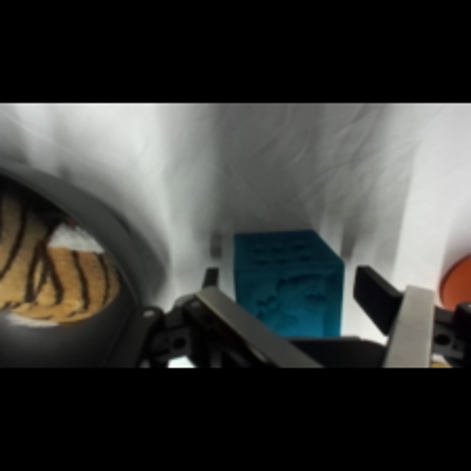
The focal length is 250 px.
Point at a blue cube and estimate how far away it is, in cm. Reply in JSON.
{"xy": [291, 282], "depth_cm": 12.9}
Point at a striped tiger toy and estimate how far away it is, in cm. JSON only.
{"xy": [55, 274], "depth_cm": 12.0}
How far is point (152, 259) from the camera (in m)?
0.179
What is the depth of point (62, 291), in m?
0.122
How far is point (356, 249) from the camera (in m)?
0.176
